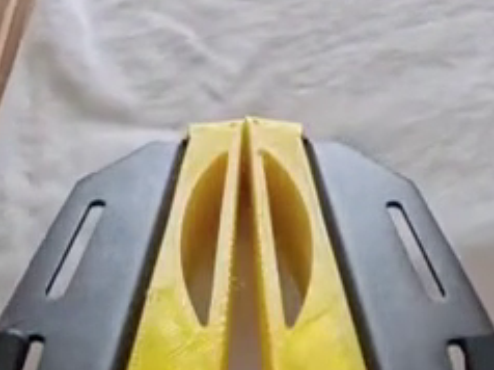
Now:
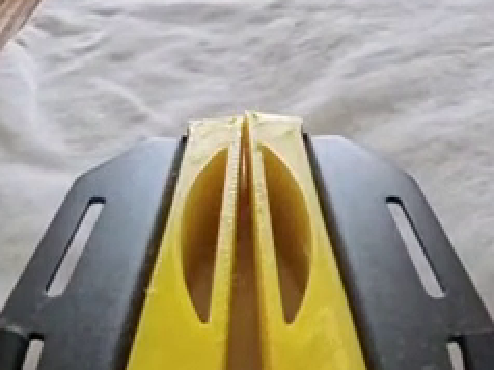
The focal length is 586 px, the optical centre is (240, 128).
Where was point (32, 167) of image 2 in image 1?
[104, 123]
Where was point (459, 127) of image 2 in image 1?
out of view
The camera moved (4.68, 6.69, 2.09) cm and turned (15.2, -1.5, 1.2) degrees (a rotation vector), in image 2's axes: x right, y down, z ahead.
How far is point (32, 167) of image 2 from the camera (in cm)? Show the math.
Match in image 1: (104, 123)
Lens distortion: too large to triangulate
Depth by eye ≈ 29.9 cm
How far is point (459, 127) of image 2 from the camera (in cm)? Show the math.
Match in image 1: out of view, so can't triangulate
Depth by eye ≈ 27.9 cm
